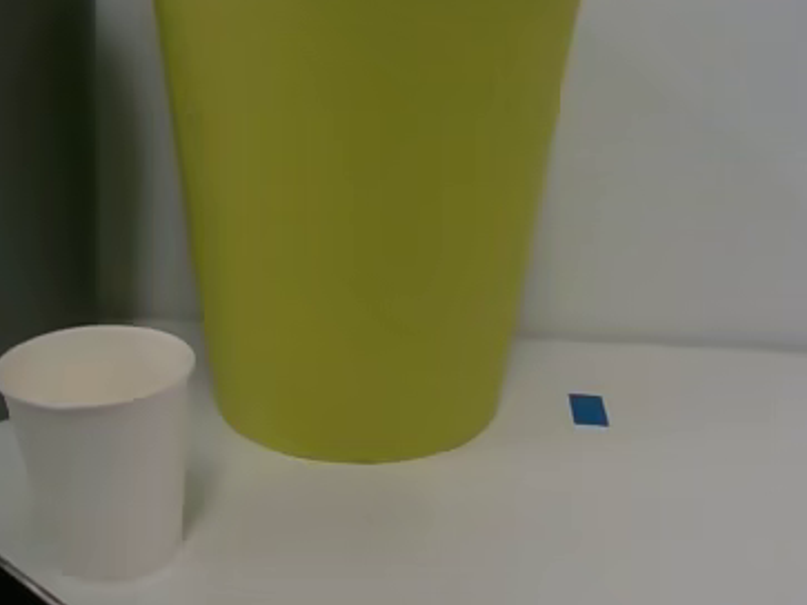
How wide do my fingers need to spread to hold the white paper cup located at 103,434? Use m.
0.059 m
Roughly how long would you say the white paper cup located at 103,434 is? Use m.
0.099 m
Camera distance of the white paper cup located at 103,434? Use m.
0.300 m
